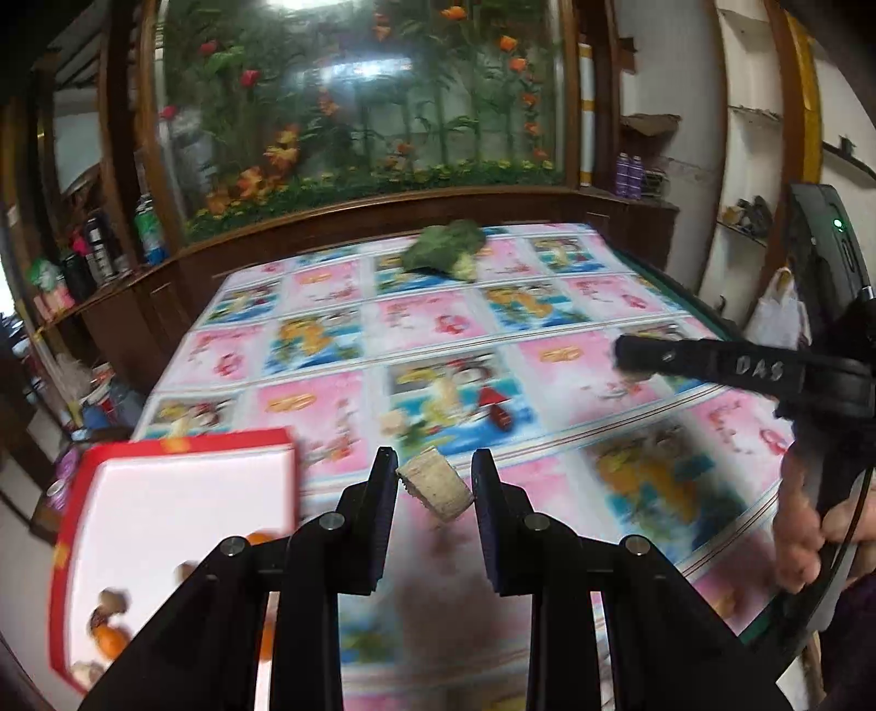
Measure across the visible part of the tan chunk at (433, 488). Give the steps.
Actual span ≈ 1.5 cm
Endpoints: (419, 500), (455, 470)
Apparent span = √((455 - 419)² + (500 - 470)²) = 47 px
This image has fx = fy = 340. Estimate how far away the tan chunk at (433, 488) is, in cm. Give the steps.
Depth = focal length × actual span / apparent span = 340 × 1.5 / 47 = 10.9 cm
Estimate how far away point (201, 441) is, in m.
0.242
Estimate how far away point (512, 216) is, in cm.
131.9
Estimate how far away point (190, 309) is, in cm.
120.7
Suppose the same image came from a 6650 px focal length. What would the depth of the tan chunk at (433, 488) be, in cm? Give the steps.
Depth = focal length × actual span / apparent span = 6650 × 1.5 / 47 = 212.2 cm
